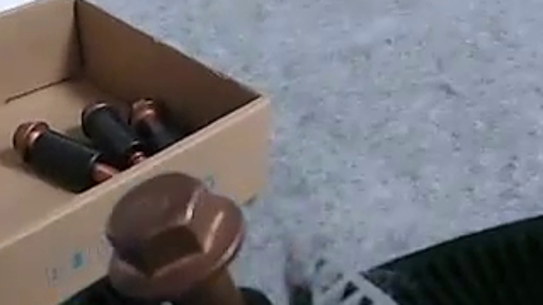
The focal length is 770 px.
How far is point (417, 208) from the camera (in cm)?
33.8
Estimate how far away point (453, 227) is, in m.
0.33
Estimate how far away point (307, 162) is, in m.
0.37
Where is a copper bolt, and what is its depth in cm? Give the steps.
Pixel: (176, 235)
Opposite edges: (112, 260), (232, 258)
Size in pixels = sqrt((232 - 112)^2 + (260 - 258)^2) = 120 px
Physical size ≈ 1.7 cm
Depth = focal length * physical size / size in pixels = 770 * 1.7 / 120 = 10.9 cm
